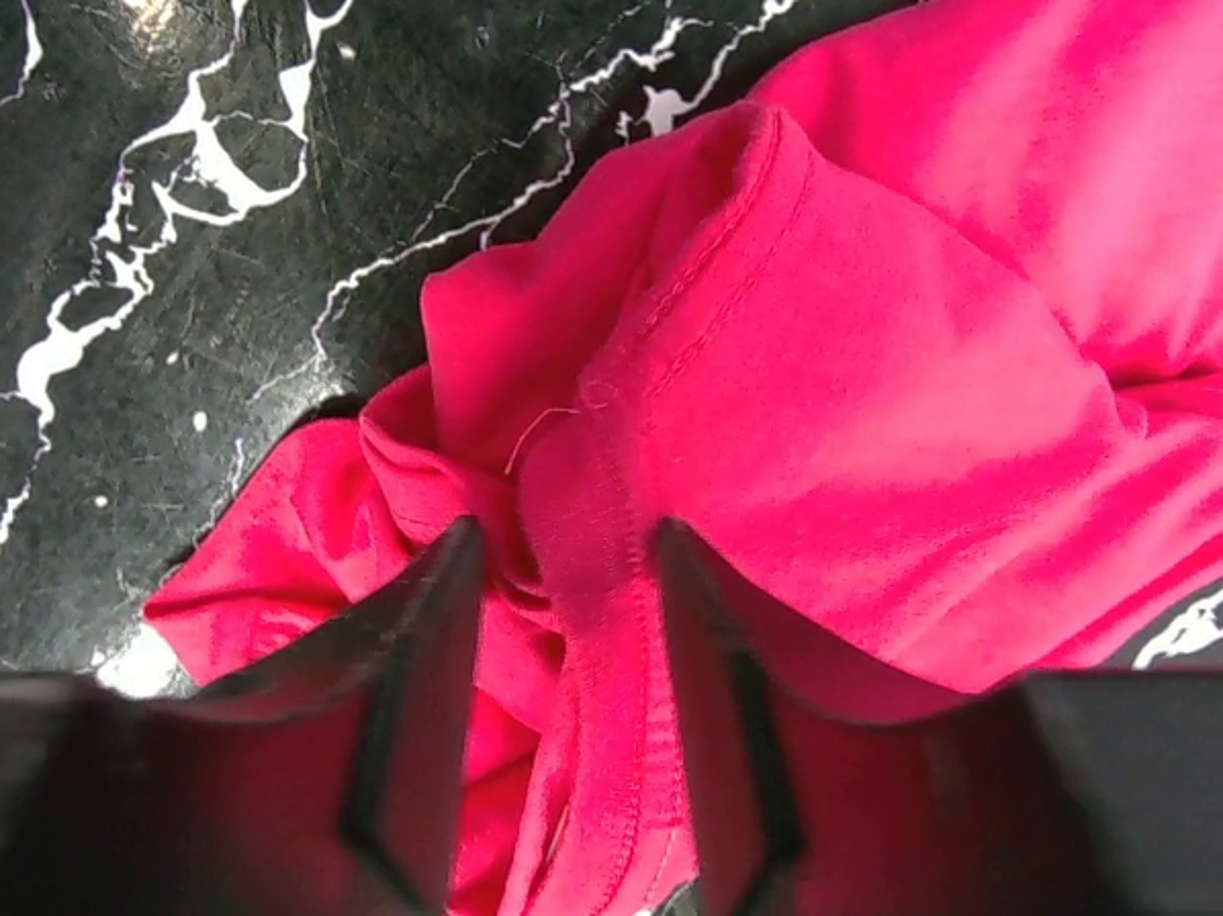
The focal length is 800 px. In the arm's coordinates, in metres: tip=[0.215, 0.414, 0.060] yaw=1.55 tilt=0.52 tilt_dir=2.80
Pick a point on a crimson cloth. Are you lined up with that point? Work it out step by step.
Crimson cloth: at (880, 324)
Spot straight below the gripper: (567, 538)
Error right in the image ≈ 0.056 m
Error up in the image ≈ 0.038 m
Image right, in the arm's axes = (cos(yaw), sin(yaw)) = (cos(1.55), sin(1.55)) = (0.021, 1.000)
Image up, in the arm's axes = (-sin(yaw), cos(yaw)) = (-1.000, 0.021)
Move = error right × image right + error up × image up = 0.056 × (0.021, 1.000) + 0.038 × (-1.000, 0.021) = (-0.037, 0.057) m
Target = tip + move = (0.215, 0.414) + (-0.037, 0.057) = (0.178, 0.471) m
Distance to move = √((-0.037)² + 0.057²) = 0.068 m
Lined up (within 0.02 m)? 0.068 ≥ 0.02, so no
